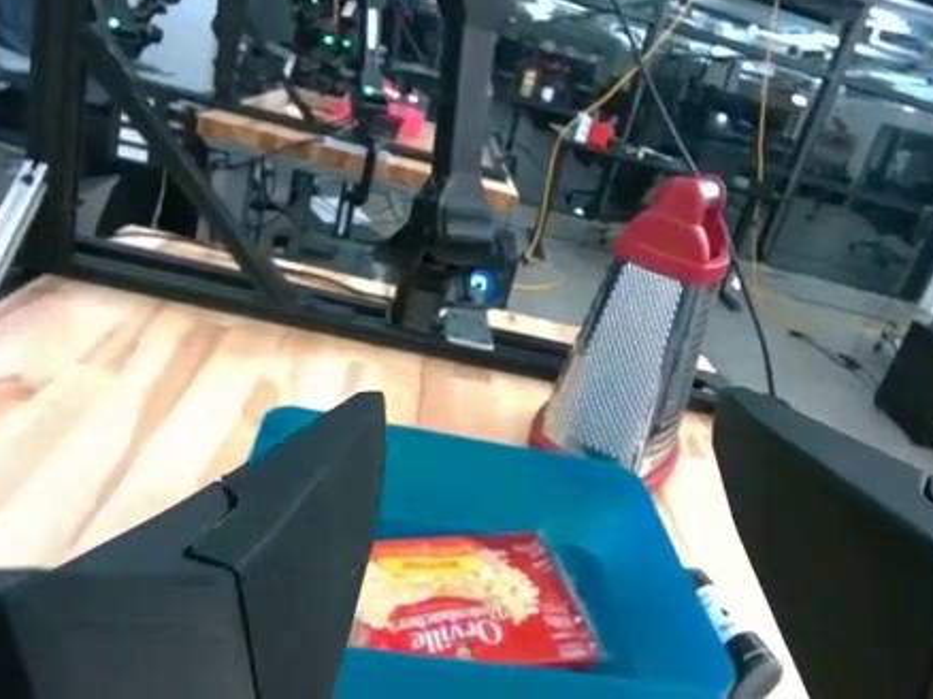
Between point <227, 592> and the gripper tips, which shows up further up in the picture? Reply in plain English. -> The gripper tips are further up in the picture.
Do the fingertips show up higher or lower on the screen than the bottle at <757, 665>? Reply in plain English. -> In the photo, the fingertips appear higher than the bottle at <757, 665>.
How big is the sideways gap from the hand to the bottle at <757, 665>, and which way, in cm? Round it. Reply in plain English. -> The lateral move that lines the hand up with the bottle at <757, 665> is 13 cm to the right.
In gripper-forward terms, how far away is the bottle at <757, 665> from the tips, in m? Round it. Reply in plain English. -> The gripper's remaining advance to be level with the bottle at <757, 665> is 0.20 m.
